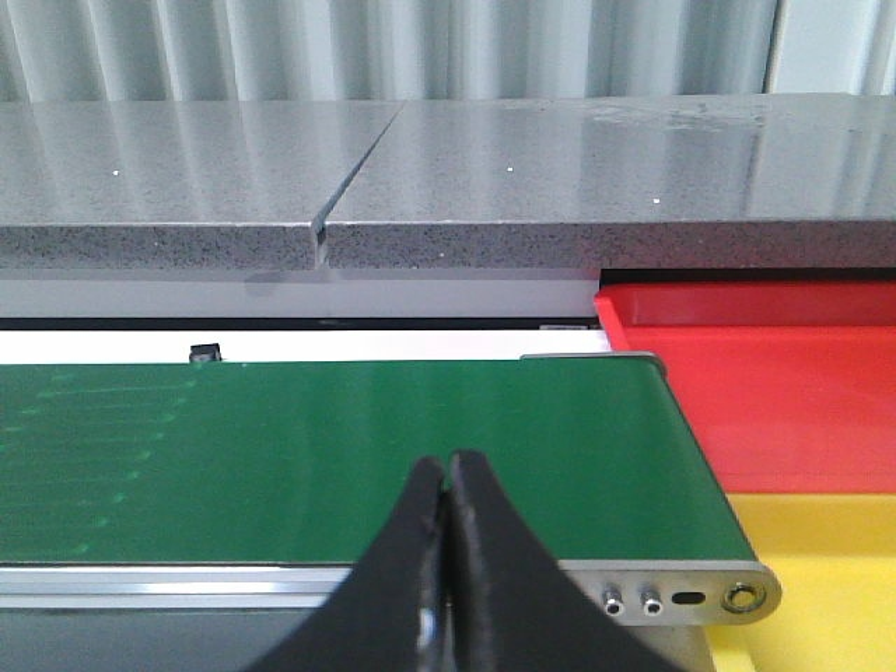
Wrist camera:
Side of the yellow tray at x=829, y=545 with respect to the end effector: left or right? right
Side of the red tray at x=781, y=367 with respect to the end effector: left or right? right
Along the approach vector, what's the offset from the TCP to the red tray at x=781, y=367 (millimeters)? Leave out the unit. 357
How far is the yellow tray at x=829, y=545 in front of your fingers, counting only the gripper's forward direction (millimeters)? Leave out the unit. 178
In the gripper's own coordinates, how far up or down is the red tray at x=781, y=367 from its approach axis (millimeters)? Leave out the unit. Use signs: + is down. 135
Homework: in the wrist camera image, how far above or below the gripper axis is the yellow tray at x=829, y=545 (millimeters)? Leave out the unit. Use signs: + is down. 147
